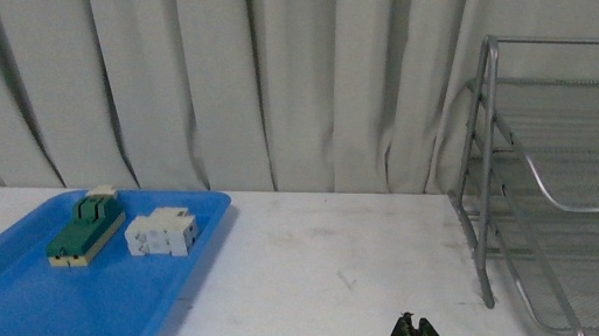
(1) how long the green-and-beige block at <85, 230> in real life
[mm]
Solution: 123 millimeters
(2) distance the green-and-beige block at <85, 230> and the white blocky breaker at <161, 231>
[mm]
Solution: 106 millimeters
